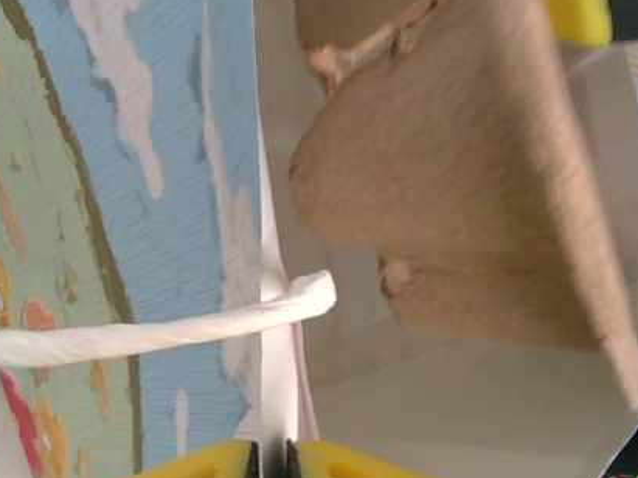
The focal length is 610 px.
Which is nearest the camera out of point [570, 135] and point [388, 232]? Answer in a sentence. Point [570, 135] is nearer the lens.
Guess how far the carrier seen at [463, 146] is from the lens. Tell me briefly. Approximately 3.3 in.
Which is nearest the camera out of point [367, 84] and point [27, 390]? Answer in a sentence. Point [367, 84] sits closer.
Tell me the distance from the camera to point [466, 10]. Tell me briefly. Close to 3.2 in.
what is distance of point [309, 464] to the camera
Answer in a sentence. It's 3.1 in away.
